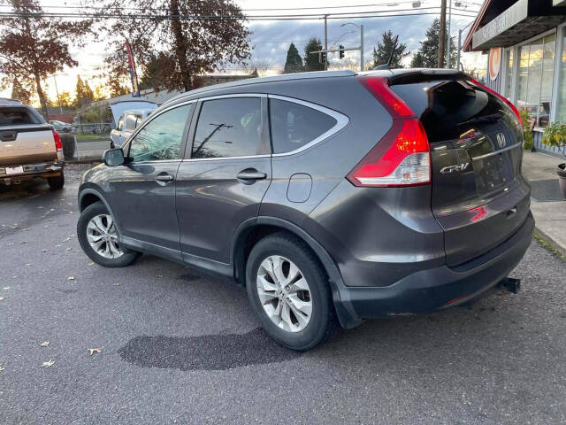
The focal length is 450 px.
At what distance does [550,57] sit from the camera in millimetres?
11062

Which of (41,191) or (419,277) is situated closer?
(419,277)

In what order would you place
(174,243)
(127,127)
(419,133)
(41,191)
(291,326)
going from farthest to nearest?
(127,127)
(41,191)
(174,243)
(291,326)
(419,133)

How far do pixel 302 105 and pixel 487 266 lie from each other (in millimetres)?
1498

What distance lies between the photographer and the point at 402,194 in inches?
95.7

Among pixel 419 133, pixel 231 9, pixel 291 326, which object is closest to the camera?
pixel 419 133

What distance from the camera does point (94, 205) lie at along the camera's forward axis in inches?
197

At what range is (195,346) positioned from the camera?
328 centimetres

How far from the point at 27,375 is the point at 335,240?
7.35 feet

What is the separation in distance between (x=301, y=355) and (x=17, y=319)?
8.28ft

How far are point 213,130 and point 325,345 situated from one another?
1825 millimetres

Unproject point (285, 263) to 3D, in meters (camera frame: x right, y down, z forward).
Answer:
(0.02, 0.35, 3.07)

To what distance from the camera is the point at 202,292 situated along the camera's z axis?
427 centimetres

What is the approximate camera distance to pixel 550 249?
4836 millimetres

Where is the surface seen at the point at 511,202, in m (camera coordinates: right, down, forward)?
(1.49, -0.07, 2.94)

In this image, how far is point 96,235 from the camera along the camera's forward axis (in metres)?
5.09

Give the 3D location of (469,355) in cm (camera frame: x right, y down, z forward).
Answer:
(121, 93, 295)

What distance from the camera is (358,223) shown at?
2.55m

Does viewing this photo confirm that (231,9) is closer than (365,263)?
No

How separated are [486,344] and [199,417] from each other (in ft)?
6.35

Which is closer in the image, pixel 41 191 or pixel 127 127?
pixel 41 191

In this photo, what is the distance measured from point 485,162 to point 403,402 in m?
1.50

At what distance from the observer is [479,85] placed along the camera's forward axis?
10.4ft
